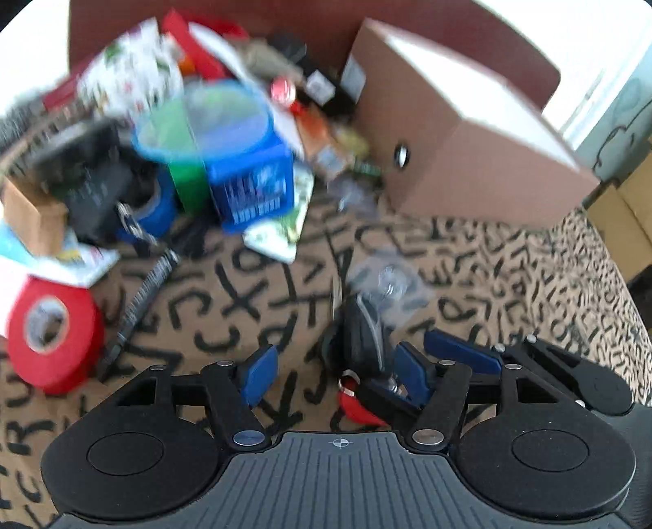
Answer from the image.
Depth check: is the surface at 485,46 in front of the surface at 264,64 from the camera's point of view? Answer: nope
Is the surface at 415,125 located more distant from the camera compared to the surface at 313,398? Answer: yep
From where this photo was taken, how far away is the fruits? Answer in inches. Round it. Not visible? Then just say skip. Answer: skip
Where in the image do you see a brown cardboard box, and how far from the camera (in inches)? Not visible? Then just say skip. Answer: 469,163, 9 inches
